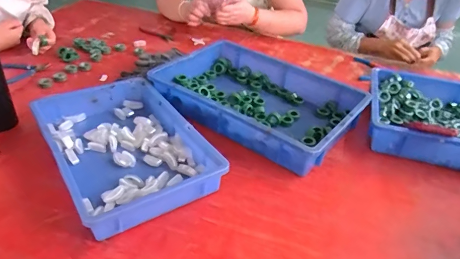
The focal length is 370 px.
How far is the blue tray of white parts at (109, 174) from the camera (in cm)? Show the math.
Endpoints: (81, 222), (226, 159)
Real size ~ 29.8 cm
Apparent size = sqrt((226 - 81)**2 + (222 - 159)**2) = 158 px
Depth = focal length * real size / apparent size = 370 * 29.8 / 158 = 69.8 cm
